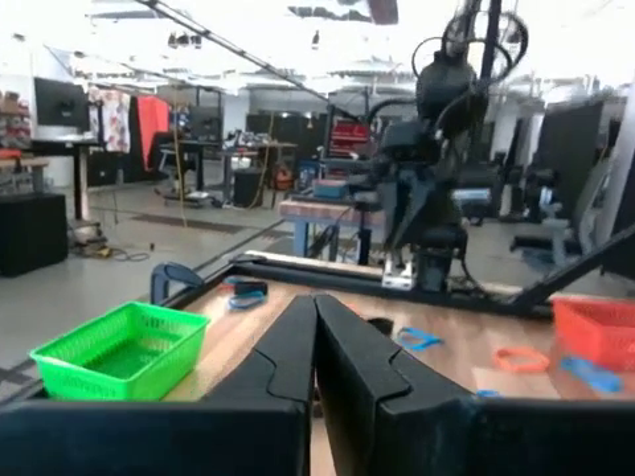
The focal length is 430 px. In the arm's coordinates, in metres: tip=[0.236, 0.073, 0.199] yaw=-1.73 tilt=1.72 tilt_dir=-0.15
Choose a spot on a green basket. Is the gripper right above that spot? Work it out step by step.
Green basket: pixel (126, 356)
Where the gripper would land: below the image
Gap right in the image: about -0.177 m
Gap up in the image: about 0.352 m
Image right, in the arm's axes = (cos(yaw), sin(yaw)) = (cos(-1.73), sin(-1.73)) = (-0.159, -0.987)
Image up, in the arm's axes = (-sin(yaw), cos(yaw)) = (0.987, -0.159)
Move = gap right * image right + gap up * image up = -0.177 * (-0.159, -0.987) + 0.352 * (0.987, -0.159) = (0.376, 0.119) m
Target = tip + move = (0.236, 0.073) + (0.376, 0.119) = (0.612, 0.192) m
Length of the move = sqrt(0.376^2 + 0.119^2) = 0.394 m
Lined up (within 0.02 m)? 0.394 >= 0.02, so no
